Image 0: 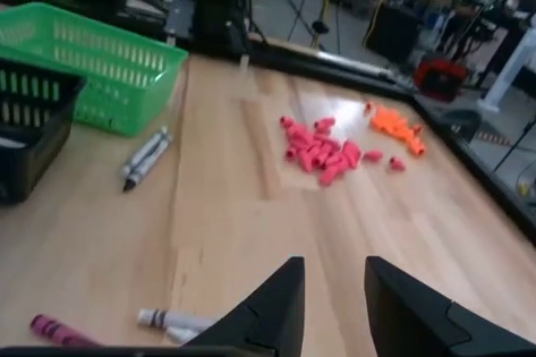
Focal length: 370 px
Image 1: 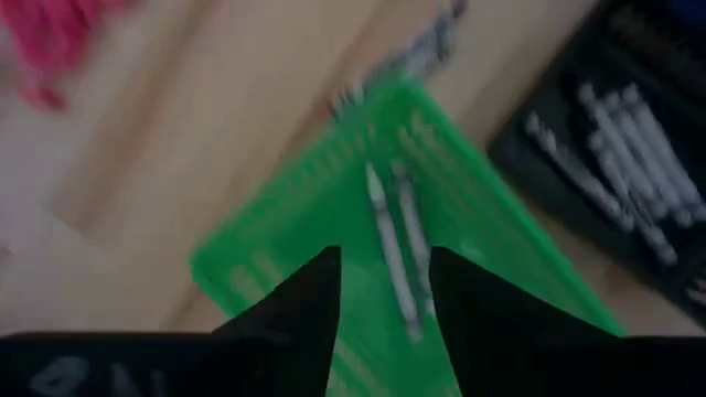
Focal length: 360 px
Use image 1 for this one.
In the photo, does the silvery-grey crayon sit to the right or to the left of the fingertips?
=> Right.
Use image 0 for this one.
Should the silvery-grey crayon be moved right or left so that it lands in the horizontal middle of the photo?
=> Right.
